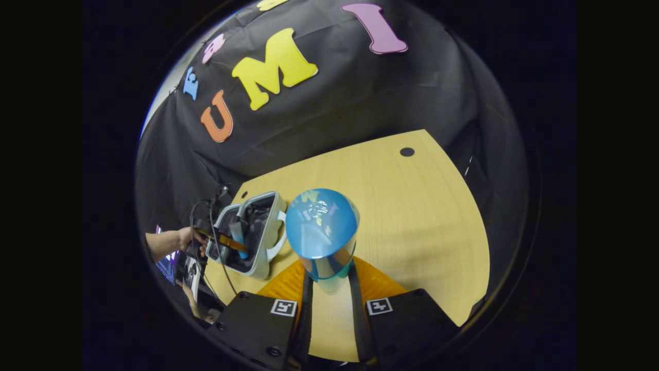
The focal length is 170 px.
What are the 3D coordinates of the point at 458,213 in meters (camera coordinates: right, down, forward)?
(0.315, 0.033, 0.316)

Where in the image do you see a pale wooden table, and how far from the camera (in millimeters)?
(421, 216), 359 millimeters

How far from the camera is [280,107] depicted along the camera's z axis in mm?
565

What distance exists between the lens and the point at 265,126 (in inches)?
25.01

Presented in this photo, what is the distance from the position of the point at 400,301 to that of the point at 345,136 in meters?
0.696

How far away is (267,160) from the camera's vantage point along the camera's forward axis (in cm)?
77.8

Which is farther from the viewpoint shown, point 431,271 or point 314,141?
point 314,141

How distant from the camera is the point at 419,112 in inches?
20.75

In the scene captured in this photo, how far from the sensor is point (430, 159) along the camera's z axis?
455 millimetres

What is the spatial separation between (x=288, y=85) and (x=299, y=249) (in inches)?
26.51

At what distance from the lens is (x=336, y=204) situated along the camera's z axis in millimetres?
81

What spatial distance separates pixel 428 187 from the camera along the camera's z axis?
0.400 meters

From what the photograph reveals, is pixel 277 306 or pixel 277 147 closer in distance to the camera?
pixel 277 306

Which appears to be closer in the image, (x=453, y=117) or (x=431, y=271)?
(x=431, y=271)

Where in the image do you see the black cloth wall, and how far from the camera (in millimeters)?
(360, 97), 517 millimeters

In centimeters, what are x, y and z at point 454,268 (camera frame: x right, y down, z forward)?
(26.1, 15.7, 24.6)

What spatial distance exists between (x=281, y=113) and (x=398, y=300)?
732 mm

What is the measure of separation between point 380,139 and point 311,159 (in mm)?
311

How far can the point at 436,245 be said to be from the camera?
0.989 ft
